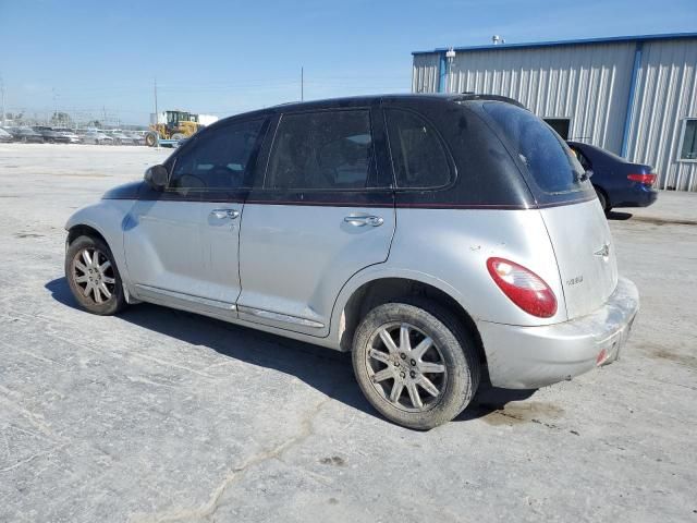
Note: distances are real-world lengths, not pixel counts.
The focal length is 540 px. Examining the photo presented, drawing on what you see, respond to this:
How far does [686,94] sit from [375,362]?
17848 millimetres

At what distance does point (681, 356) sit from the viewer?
163 inches

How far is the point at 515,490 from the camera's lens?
258cm

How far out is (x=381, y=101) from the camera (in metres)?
3.27

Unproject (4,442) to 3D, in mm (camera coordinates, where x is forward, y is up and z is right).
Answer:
(2887, -965, -1829)

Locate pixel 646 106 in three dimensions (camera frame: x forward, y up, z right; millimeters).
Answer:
(17203, 4922, 9446)

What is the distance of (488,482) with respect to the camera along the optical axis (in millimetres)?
2645

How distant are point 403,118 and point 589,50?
17.4 metres

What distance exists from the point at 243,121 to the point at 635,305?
2.87m

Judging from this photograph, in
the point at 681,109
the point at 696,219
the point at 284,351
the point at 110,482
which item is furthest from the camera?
the point at 681,109

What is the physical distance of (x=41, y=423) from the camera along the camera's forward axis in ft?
10.1

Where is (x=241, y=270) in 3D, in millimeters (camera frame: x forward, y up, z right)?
(3715, -63, -735)

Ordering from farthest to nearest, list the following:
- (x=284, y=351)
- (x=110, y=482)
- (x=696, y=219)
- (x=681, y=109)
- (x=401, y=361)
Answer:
1. (x=681, y=109)
2. (x=696, y=219)
3. (x=284, y=351)
4. (x=401, y=361)
5. (x=110, y=482)

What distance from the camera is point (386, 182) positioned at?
3131mm

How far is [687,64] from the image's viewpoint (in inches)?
650

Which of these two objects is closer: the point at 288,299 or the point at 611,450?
the point at 611,450

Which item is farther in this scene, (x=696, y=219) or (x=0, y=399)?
(x=696, y=219)

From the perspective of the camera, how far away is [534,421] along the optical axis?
322cm

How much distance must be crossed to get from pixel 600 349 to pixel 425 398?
0.97 meters

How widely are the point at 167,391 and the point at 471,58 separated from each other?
19.0m

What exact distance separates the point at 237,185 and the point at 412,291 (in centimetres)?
147

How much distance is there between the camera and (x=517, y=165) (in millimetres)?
2850

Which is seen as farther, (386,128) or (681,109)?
(681,109)
